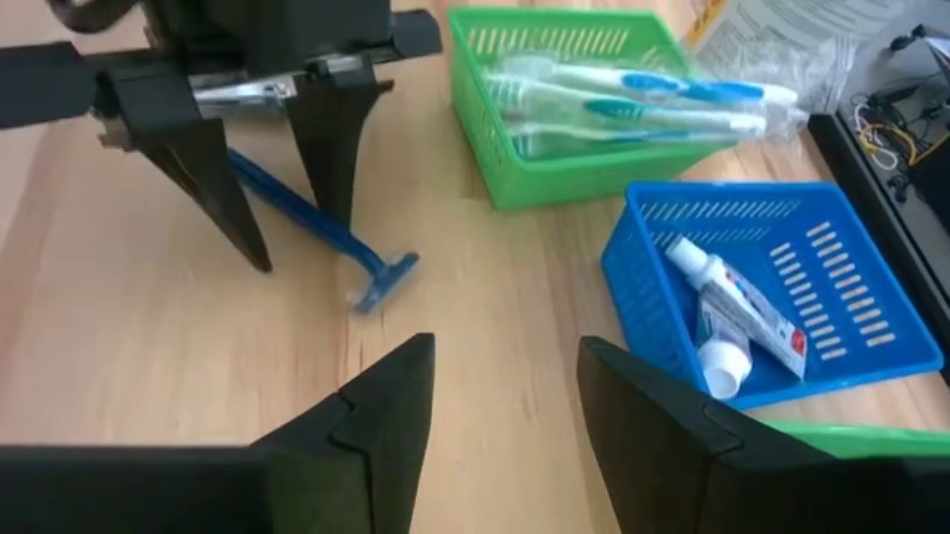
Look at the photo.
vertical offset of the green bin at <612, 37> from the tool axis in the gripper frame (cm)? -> Up 8.8 cm
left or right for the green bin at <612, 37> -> Right
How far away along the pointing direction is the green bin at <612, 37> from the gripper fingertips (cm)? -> 25.2 cm
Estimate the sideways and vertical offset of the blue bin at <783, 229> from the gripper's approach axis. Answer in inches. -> Right 7.4 in; down 1.1 in
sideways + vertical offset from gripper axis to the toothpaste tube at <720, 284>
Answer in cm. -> Right 13.1 cm; down 4.7 cm
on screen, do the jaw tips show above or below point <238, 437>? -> Above
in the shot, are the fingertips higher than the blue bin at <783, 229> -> No
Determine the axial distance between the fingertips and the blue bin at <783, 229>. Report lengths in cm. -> 19.8 cm
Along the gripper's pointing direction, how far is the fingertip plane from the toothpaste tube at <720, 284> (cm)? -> 15.6 cm
